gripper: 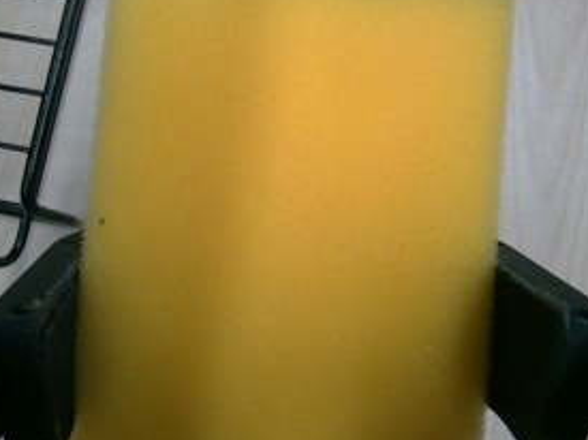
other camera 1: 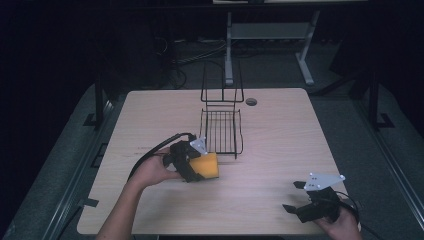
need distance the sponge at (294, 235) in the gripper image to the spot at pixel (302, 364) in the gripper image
2.0 cm
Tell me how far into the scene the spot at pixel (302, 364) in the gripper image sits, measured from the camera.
7.3 cm
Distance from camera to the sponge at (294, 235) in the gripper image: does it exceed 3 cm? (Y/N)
Y
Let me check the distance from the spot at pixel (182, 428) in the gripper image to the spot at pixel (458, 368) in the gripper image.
4.5 cm
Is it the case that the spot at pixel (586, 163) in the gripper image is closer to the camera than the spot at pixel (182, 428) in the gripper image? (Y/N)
N
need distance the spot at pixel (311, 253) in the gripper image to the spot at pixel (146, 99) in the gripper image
3.4 cm
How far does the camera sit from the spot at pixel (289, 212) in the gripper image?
7.1 cm
